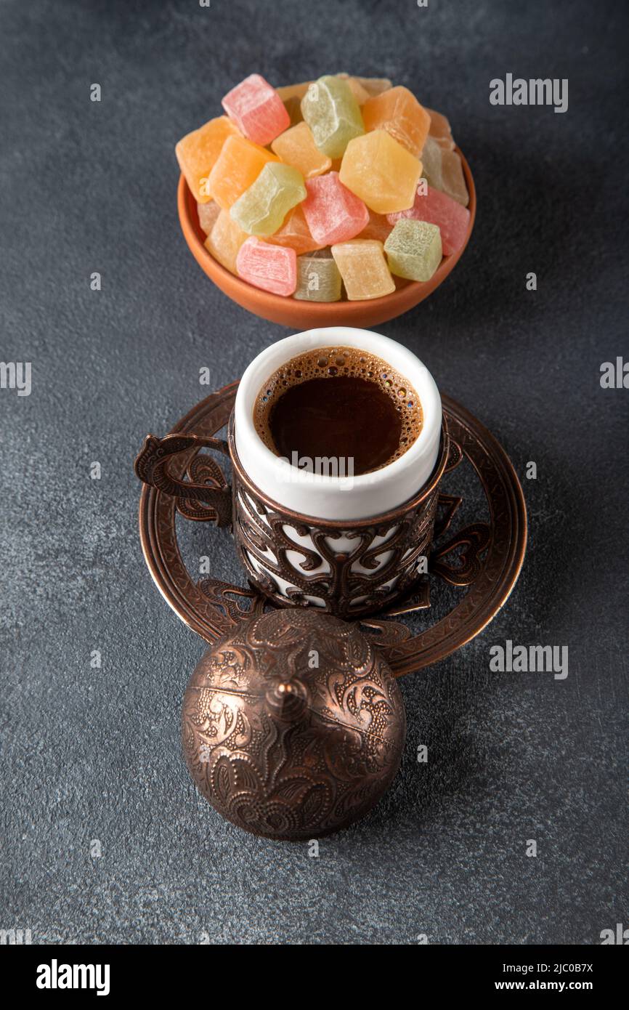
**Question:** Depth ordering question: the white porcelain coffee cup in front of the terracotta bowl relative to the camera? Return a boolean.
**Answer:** True

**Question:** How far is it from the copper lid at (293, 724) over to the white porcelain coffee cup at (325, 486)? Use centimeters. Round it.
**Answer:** 7

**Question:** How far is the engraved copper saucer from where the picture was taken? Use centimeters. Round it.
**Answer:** 47

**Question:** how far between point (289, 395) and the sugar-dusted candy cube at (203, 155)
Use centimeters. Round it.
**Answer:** 12

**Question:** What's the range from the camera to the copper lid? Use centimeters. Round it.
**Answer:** 40

